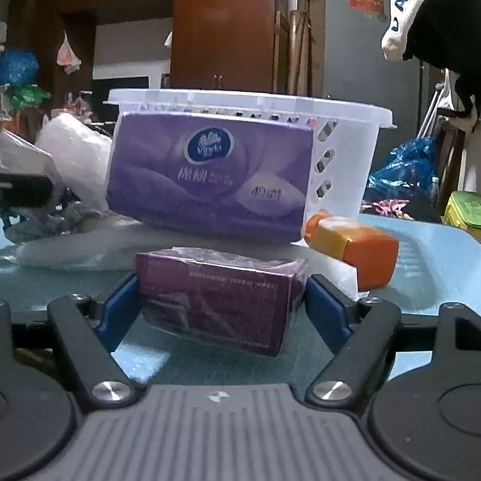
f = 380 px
How far should the jaws open to grab the large purple tissue pack at (204,174)? (Unit: cm) Round it. Digits only.
Answer:
7
Give an estimate of the distance between the large purple tissue pack at (204,174) and the white slotted basket at (344,128). (Unit: cm) Round it. Digits only.
Answer:
14
Say the depth of the large purple tissue pack at (204,174). (Unit: cm) Round it. Digits only.
Answer:
21
How far does the camera sit from the white slotted basket? (Unit: cm) Round it. Digits only.
Answer:
29
